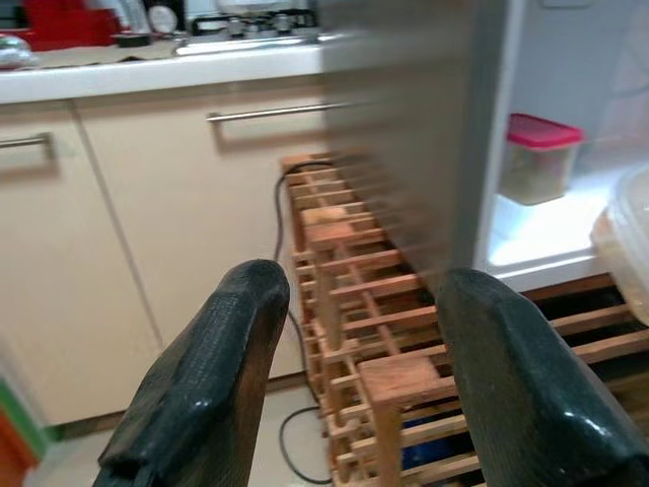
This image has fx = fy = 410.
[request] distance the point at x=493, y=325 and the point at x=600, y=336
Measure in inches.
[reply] Approx. 13.0 inches.
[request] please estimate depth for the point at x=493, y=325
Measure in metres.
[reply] Approx. 0.073 metres.
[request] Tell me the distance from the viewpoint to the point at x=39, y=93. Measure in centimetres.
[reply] Approx. 58.2 centimetres.
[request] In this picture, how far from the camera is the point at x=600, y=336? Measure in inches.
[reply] Approx. 13.2 inches.
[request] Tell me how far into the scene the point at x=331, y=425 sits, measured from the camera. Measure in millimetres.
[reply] Approx. 638 millimetres.
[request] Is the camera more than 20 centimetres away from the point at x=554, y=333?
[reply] No.
